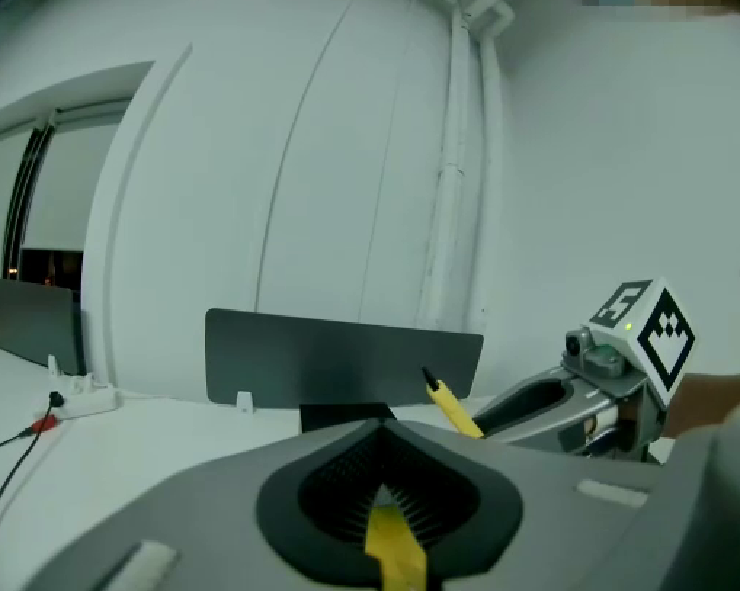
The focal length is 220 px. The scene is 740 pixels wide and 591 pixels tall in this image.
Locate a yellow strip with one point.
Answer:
(396, 558)

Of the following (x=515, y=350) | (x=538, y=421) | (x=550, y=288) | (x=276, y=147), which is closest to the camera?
(x=538, y=421)

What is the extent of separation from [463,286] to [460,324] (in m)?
0.147

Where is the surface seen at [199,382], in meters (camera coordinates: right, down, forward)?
(-0.501, 0.247, 0.526)

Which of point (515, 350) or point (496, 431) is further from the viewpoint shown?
point (515, 350)

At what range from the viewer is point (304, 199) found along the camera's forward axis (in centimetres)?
60.2

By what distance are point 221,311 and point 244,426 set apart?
0.266 meters

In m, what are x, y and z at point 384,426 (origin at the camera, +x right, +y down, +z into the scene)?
(0.007, 0.064, 0.096)

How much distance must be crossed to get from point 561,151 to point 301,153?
3.467 ft

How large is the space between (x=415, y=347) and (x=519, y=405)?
1.464 feet

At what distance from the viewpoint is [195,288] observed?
0.515m

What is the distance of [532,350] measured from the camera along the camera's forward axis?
71.6cm

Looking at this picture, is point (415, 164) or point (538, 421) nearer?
point (538, 421)

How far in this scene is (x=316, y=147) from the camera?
0.598 meters

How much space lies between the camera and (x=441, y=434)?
83 millimetres

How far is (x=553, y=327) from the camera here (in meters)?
0.664

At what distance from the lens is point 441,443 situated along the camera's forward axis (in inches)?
2.88

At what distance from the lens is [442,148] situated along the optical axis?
71.2 centimetres
